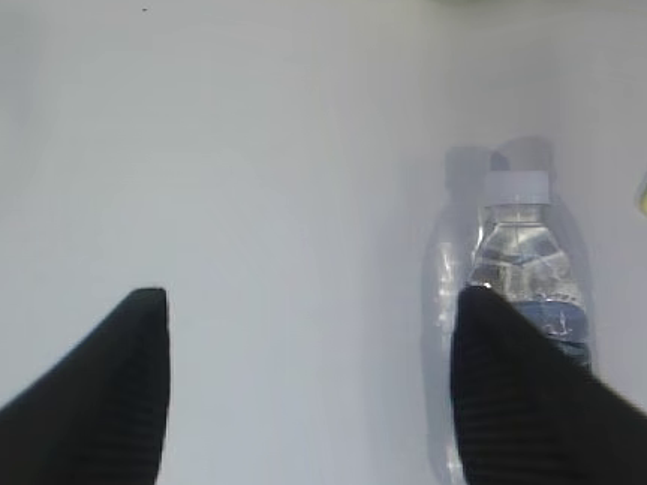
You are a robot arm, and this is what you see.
The bottle at pixel <521, 246> within 5 in of the fingers' ends? (Y/N)
N
